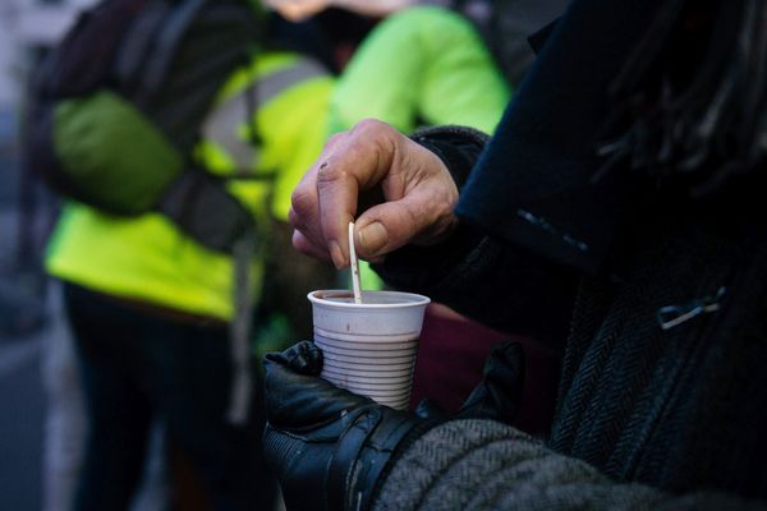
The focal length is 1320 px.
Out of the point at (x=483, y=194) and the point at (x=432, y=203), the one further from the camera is the point at (x=432, y=203).
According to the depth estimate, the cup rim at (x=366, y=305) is 29.1 inches from the camera.
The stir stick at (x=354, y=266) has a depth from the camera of 30.1 inches.
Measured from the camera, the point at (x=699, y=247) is 26.3 inches away.
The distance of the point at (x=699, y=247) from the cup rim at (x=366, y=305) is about 7.3 inches.
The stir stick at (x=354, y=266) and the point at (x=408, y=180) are 3.4 inches apart.
